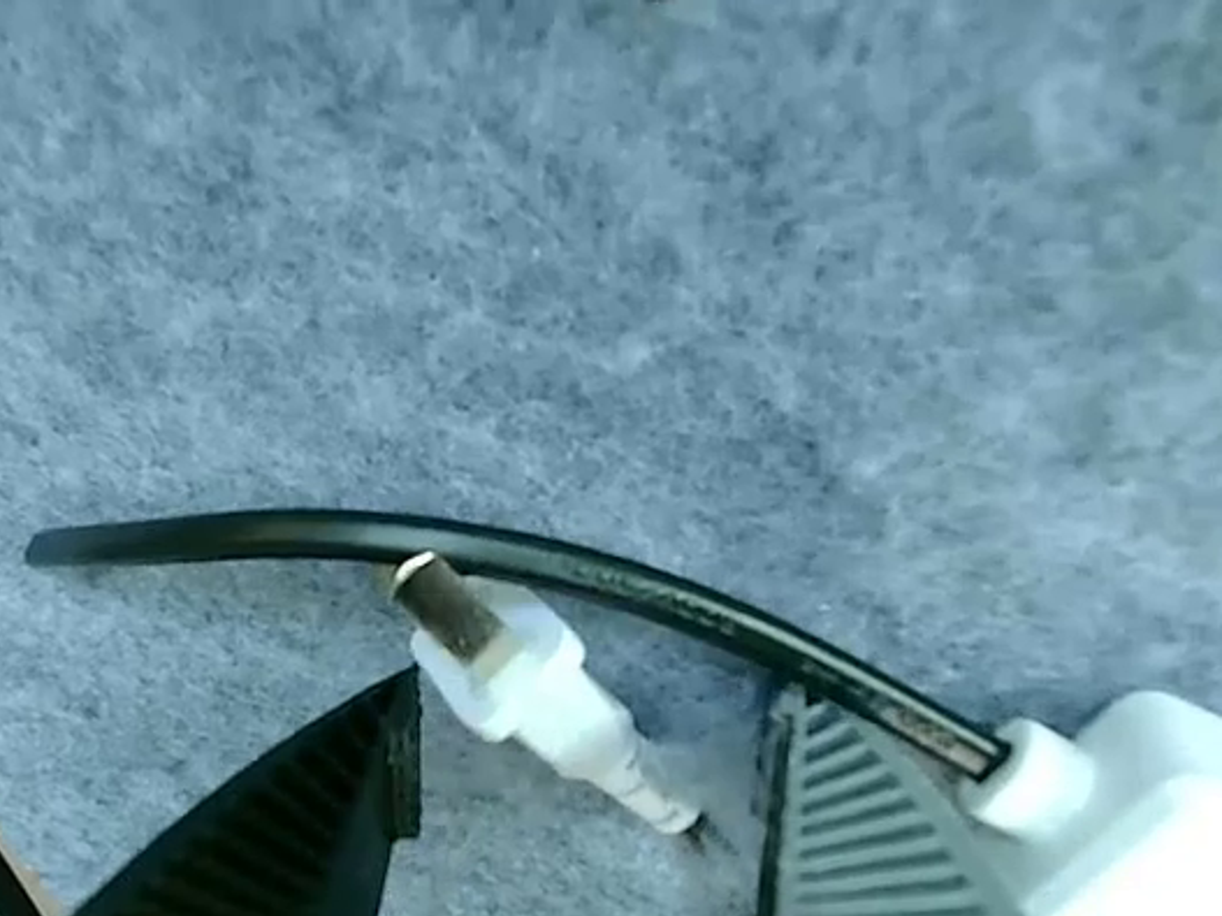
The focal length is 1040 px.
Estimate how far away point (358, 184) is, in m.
0.112
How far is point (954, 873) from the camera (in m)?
0.091
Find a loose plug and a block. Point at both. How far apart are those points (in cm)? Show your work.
Loose plug: pixel (529, 671), depth ≈ 12.3 cm
Block: pixel (1144, 812), depth ≈ 10.6 cm
Gap in the image plane ≈ 6.3 cm
Depth gap = 12.3 - 10.6 = 1.7 cm
Straight-line distance = √(gap in the image plane² + depth gap²) = √(6.3² + 1.7²) = 6.5 cm
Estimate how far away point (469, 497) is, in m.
0.127
